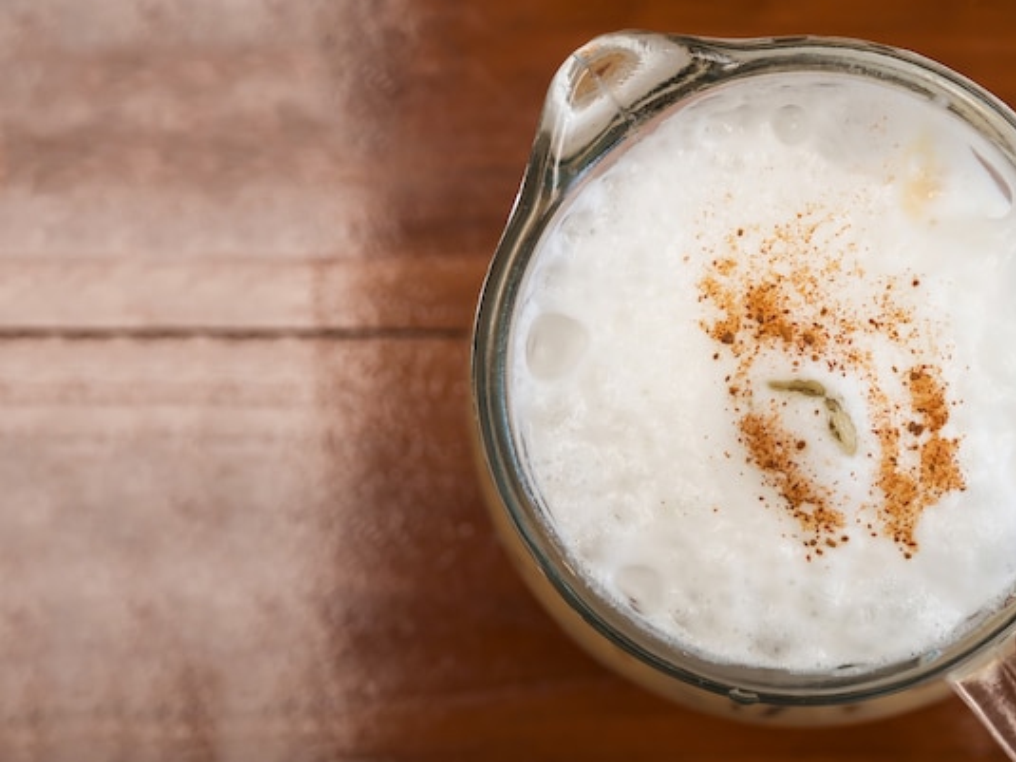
(1) Looking at this photo, what's the depth of the clear glass rim at (534, 227)? Use a full sentence.
Solution: The distance between the lens and the clear glass rim at (534, 227) is 10.9 in.
(2) How much distance separates the camera from the iced cappuccino drink at (794, 377)? Use a full sentence.
Solution: The distance between the lens and the iced cappuccino drink at (794, 377) is 10.9 in.
(3) how far away is the spot at pixel (462, 639) from the camera in this shot
Use a full sentence.
Solution: From where the picture was taken, the spot at pixel (462, 639) is about 13.7 in away.
(4) Please give distance of the clear glass rim at (534, 227) from the iced cappuccino drink at (794, 377). Use a full sentence.
Solution: As the crow flies, the clear glass rim at (534, 227) to the iced cappuccino drink at (794, 377) is 1.5 in.
(5) i need the depth for the spot at pixel (751, 164)
Use a full sentence.
Solution: The distance between the camera and the spot at pixel (751, 164) comes out to 10.9 in.
(6) Please tell me the depth of the spot at pixel (726, 415) as seen from the camera. Use a full sentence.
Solution: The spot at pixel (726, 415) sits 10.9 in from the camera.
(7) I need the actual distance from the spot at pixel (462, 639) to the spot at pixel (716, 335), not the on-screen one. Use a full sentence.
Solution: From the spot at pixel (462, 639) to the spot at pixel (716, 335) it is 3.7 in.
